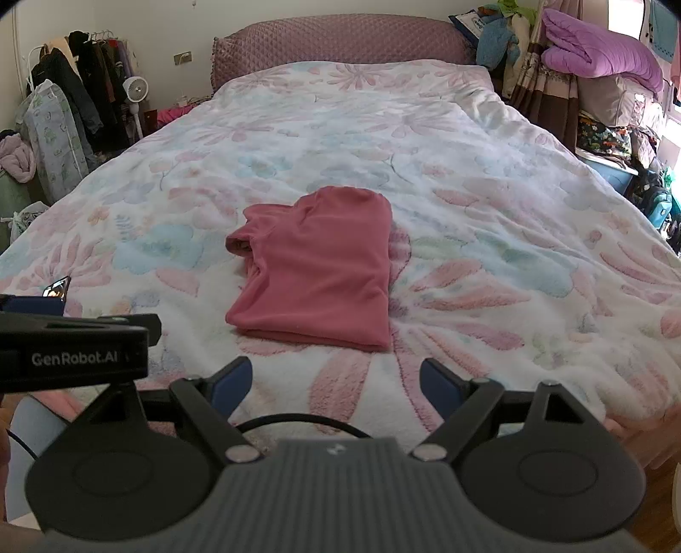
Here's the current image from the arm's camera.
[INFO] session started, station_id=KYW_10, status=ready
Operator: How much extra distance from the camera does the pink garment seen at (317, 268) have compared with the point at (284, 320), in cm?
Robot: 5.8 centimeters
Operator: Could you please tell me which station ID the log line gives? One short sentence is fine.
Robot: The station ID in the log line is KYW_10.
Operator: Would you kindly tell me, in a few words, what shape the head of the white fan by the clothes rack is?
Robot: Round, like a disc.
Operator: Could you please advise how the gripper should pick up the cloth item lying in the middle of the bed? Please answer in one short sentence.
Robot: Pinch a fold of the fabric gently and lift it slowly so that it doesn't drag the bedding along.
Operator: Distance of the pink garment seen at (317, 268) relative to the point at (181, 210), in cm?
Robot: 37.1 centimeters
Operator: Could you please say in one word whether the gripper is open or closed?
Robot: Open.
